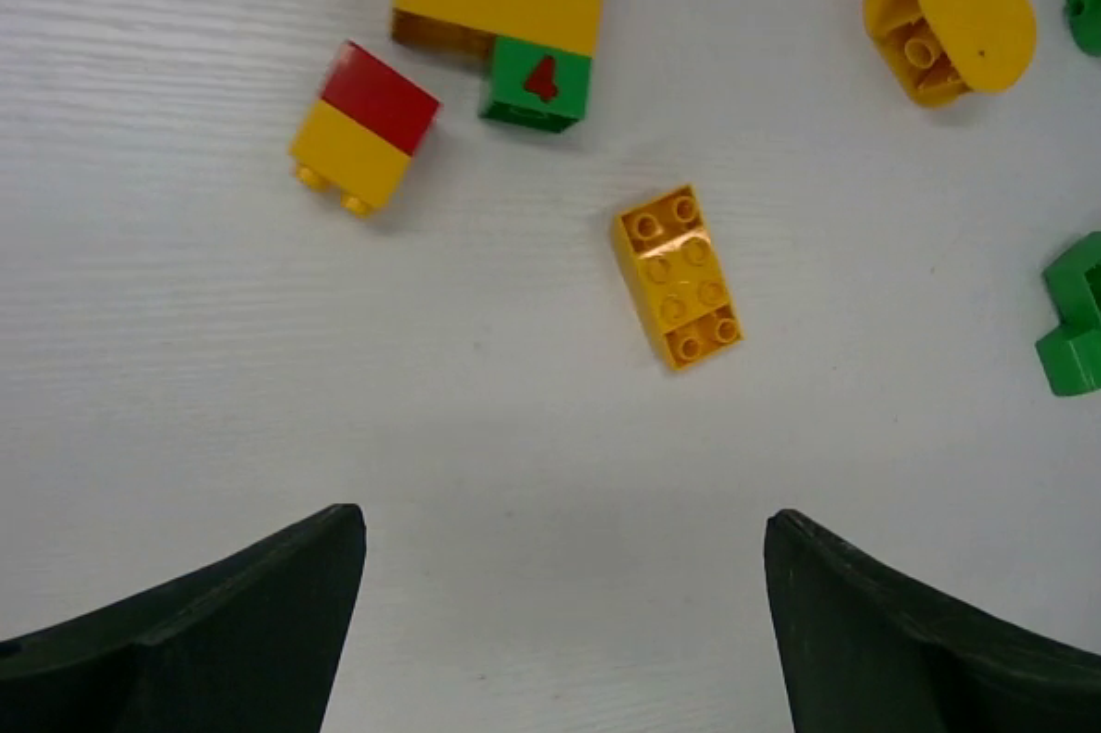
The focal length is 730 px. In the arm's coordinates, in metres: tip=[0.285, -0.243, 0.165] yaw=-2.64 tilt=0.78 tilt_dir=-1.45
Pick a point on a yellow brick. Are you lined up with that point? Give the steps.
Yellow brick: at (663, 248)
Where the gripper would land if lowered straight down: (446, 425)
Gap right in the picture ≈ 0.077 m
Gap up in the picture ≈ 0.066 m
Picture right, in the arm's axes = (cos(yaw), sin(yaw)) = (cos(-2.64), sin(-2.64)) = (-0.877, -0.481)
Picture up, in the arm's axes = (-sin(yaw), cos(yaw)) = (0.481, -0.877)
Move = gap right × picture right + gap up × picture up = 0.077 × (-0.877, -0.481) + 0.066 × (0.481, -0.877) = (-0.036, -0.095) m
New position = tip + move = (0.285, -0.243) + (-0.036, -0.095) = (0.249, -0.338) m
Length of the move = √((-0.036)² + (-0.095)²) = 0.102 m
Lined up (within 0.02 m)? 0.102 ≥ 0.02, so no
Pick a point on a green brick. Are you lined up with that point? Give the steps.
Green brick: at (537, 91)
Where the gripper would land if lowered straight down: (446, 425)
Gap right in the picture ≈ 0.025 m
Gap up in the picture ≈ 0.113 m
Picture right, in the arm's axes = (cos(yaw), sin(yaw)) = (cos(-2.64), sin(-2.64)) = (-0.877, -0.481)
Picture up, in the arm's axes = (-sin(yaw), cos(yaw)) = (0.481, -0.877)
Move = gap right × picture right + gap up × picture up = 0.025 × (-0.877, -0.481) + 0.113 × (0.481, -0.877) = (0.032, -0.111) m
New position = tip + move = (0.285, -0.243) + (0.032, -0.111) = (0.317, -0.354) m
Length of the move = √(0.032² + (-0.111)²) = 0.116 m
Lined up (within 0.02 m)? 0.116 ≥ 0.02, so no
